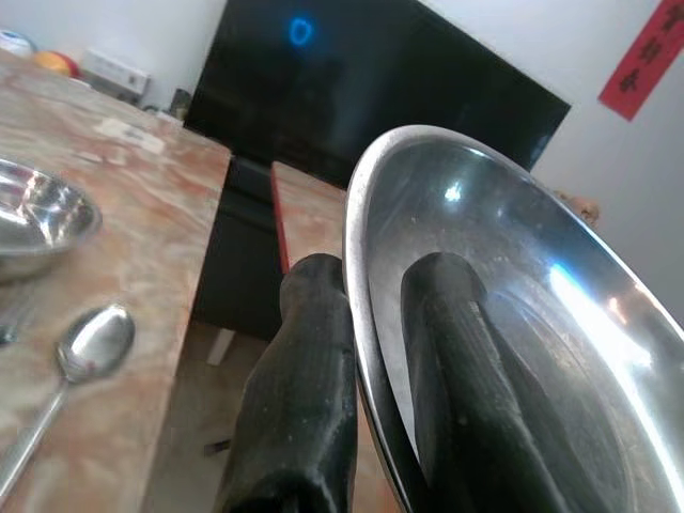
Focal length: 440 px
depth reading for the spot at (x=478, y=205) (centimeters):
19.5
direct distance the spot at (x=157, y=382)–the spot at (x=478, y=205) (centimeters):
23.5
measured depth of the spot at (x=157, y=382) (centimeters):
29.1
